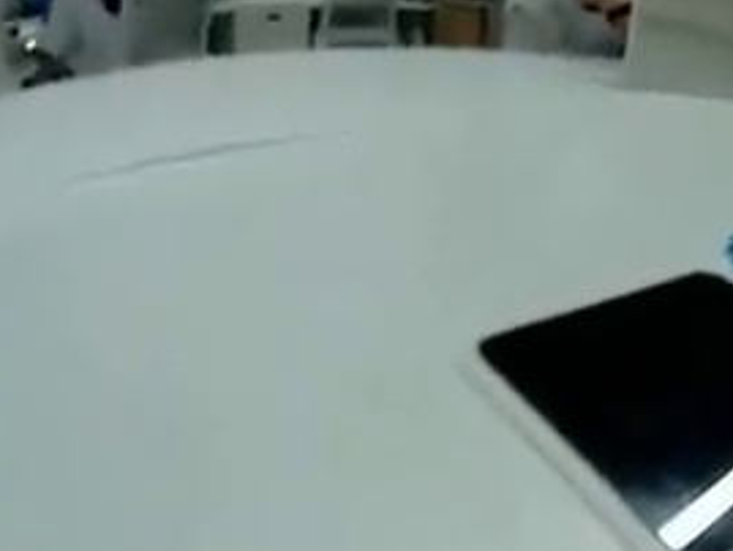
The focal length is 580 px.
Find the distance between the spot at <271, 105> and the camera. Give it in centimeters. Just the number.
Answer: 75.1
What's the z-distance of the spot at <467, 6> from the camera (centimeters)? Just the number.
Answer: 394.2
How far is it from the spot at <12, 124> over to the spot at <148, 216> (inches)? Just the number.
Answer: 19.6
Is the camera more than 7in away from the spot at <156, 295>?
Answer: yes
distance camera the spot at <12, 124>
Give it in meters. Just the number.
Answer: 0.726
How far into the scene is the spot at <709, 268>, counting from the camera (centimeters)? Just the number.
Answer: 40.8
